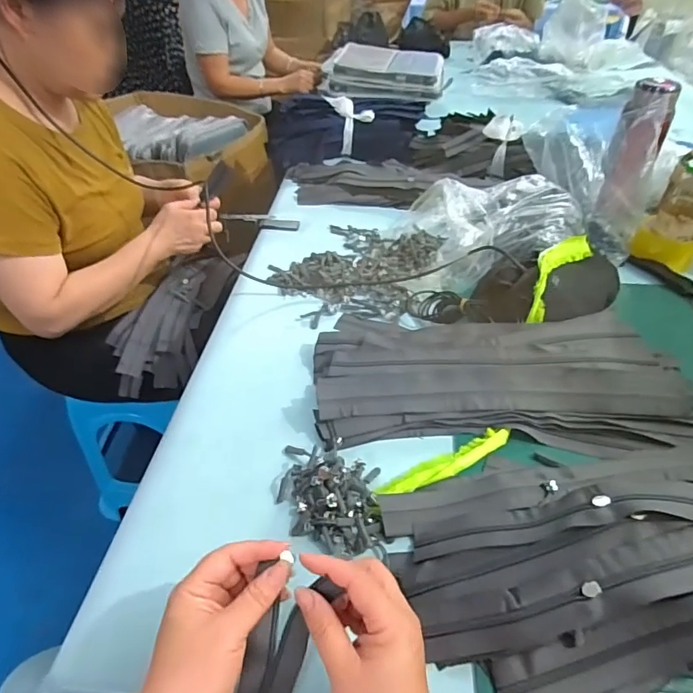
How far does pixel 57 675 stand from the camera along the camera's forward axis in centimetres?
37.2

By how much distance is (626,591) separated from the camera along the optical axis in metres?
0.355

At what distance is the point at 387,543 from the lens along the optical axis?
1.466 ft

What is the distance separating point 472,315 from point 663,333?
0.277 metres

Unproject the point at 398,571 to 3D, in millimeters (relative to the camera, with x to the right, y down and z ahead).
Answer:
(46, 199, 424)

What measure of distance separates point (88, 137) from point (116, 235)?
16.3 cm

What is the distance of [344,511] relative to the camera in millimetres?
453

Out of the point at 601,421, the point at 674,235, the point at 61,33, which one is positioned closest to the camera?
the point at 601,421

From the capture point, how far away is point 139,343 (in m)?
0.850

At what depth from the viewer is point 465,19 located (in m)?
2.014

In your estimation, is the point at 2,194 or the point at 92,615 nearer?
the point at 92,615

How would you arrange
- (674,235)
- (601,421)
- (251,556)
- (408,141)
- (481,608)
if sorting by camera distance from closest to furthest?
(251,556) → (481,608) → (601,421) → (674,235) → (408,141)

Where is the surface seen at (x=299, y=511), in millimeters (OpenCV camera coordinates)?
(-45, 160, 464)

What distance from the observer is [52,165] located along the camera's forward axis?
729 millimetres

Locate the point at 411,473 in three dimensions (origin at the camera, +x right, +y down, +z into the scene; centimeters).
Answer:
(6.7, 13.1, 49.1)

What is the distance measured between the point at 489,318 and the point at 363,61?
38.37 inches

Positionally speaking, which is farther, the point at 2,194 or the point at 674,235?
the point at 674,235

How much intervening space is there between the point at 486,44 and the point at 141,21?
1378 millimetres

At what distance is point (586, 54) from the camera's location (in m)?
1.478

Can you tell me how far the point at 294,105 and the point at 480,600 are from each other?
1017 mm

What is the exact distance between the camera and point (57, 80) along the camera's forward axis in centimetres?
67.7

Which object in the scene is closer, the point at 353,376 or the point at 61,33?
the point at 353,376

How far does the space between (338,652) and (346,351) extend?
35.7 cm
